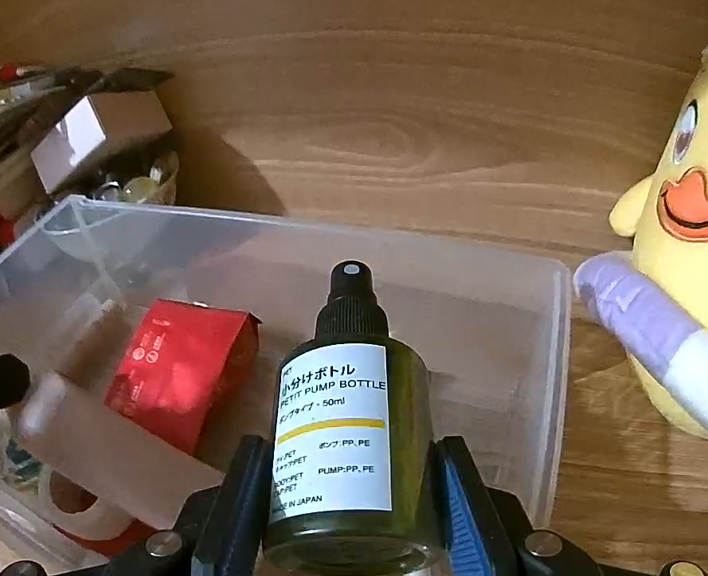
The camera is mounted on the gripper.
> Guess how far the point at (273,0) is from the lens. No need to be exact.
It's 25 centimeters away.
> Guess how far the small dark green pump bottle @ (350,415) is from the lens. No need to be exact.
It's 10 centimeters away.
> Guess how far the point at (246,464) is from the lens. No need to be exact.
It's 10 centimeters away.
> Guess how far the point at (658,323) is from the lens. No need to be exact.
It's 14 centimeters away.
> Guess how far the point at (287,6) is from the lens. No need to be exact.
It's 25 centimeters away.
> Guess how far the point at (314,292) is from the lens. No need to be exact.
It's 22 centimeters away.
